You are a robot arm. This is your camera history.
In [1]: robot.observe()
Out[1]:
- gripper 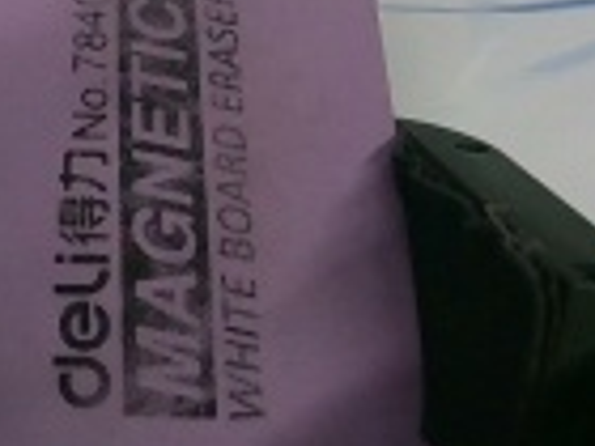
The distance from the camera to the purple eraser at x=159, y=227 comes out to 0.08 meters.
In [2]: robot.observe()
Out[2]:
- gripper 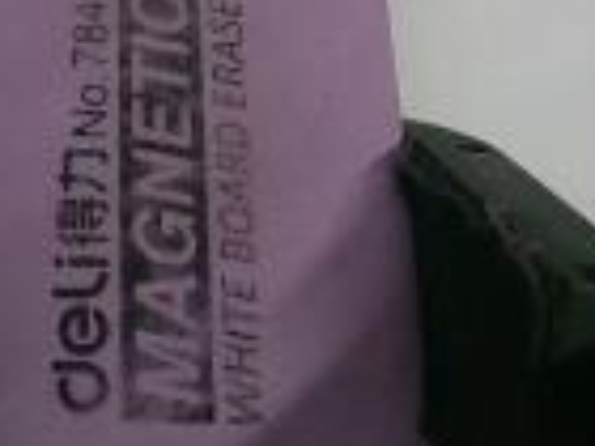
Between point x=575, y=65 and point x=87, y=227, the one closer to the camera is point x=87, y=227.
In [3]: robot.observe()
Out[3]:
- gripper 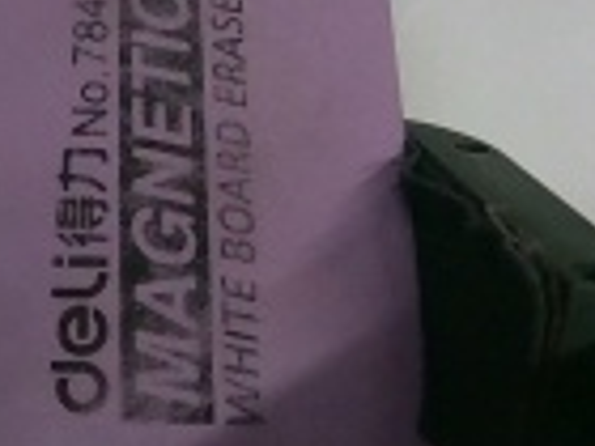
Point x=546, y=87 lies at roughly 0.14 meters from the camera.
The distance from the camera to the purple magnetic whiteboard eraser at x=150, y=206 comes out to 0.08 meters.
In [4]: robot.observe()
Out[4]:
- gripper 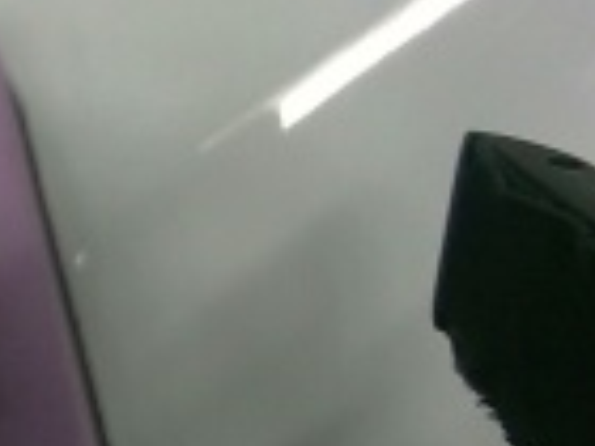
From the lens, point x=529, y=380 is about 0.09 meters away.
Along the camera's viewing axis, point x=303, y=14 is 0.16 meters out.
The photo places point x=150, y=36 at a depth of 0.16 meters.
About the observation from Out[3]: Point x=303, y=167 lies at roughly 0.09 meters from the camera.
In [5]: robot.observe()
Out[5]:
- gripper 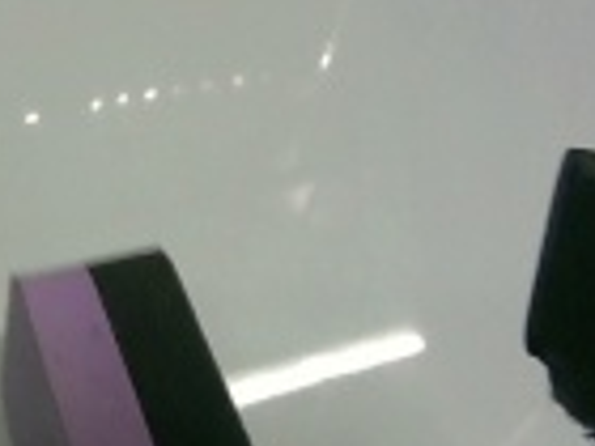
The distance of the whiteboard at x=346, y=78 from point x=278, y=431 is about 0.12 meters.
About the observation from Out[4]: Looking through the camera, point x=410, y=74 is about 0.16 meters away.
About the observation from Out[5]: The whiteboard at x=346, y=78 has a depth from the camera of 0.29 meters.
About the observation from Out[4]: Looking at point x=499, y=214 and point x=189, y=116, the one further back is point x=189, y=116.
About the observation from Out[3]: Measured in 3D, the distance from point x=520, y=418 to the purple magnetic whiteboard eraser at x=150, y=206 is 0.03 meters.
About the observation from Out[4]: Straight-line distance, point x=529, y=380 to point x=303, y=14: 0.09 meters.
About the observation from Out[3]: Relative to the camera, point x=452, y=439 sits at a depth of 0.08 meters.
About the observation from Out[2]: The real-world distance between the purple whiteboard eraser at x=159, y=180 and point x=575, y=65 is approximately 0.08 meters.
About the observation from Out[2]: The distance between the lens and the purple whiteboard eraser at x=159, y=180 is 0.08 meters.
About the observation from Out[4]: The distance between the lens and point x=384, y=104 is 0.16 meters.
